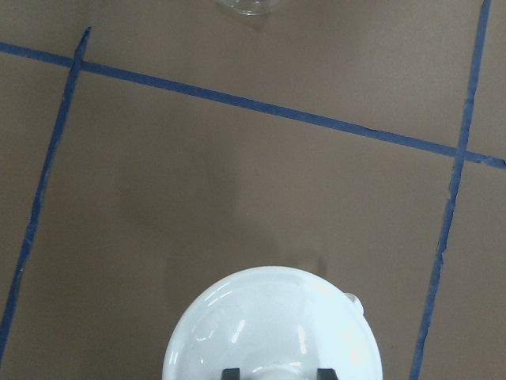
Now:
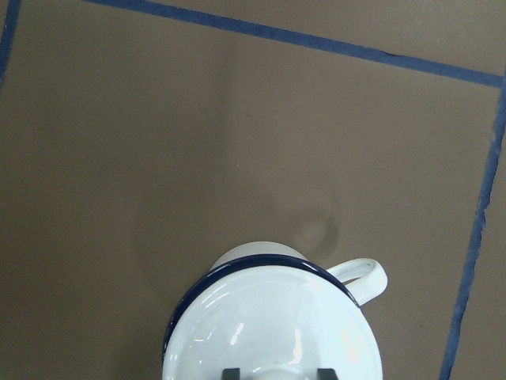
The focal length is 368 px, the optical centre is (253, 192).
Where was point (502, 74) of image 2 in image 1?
[456, 146]
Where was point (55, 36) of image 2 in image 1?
[103, 108]
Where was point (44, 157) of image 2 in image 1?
[91, 204]
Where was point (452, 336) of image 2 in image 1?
[417, 355]
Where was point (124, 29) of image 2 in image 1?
[159, 104]
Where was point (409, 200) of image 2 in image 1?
[383, 245]
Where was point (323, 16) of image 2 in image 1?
[317, 98]
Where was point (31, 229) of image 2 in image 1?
[77, 263]
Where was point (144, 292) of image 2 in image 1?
[169, 316]
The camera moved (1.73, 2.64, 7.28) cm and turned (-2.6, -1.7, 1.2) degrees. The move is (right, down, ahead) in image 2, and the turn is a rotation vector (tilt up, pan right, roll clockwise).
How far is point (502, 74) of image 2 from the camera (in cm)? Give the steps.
In image 1: (456, 146)
Lens distortion: small
Corrected for the turn = (456, 146) rotated by (2.6, 1.7, -1.2) degrees = (471, 124)
Disparity in y = 124 − 74 = 50 px
Pixels from centre = 124 − 192 = -68 px
Depth = (focal length × move down − pixels from centre × move ahead) ÷ disparity = (368 × 2.64 − (-68) × 7.28) ÷ 50 = (971.52 − (-495.04)) ÷ 50 = 1466.56 ÷ 50 = 29.3 cm
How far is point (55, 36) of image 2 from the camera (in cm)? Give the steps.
In image 1: (103, 108)
Lens distortion: small
Corrected for the turn = (103, 108) rotated by (2.6, 1.7, -1.2) degrees = (112, 94)
Disparity in y = 94 − 36 = 58 px
Pixels from centre = 94 − 192 = -98 px
Depth = (focal length × move down − pixels from centre × move ahead) ÷ disparity = (368 × 2.64 − (-98) × 7.28) ÷ 58 = (971.52 − (-713.44)) ÷ 58 = 1684.96 ÷ 58 = 29.1 cm
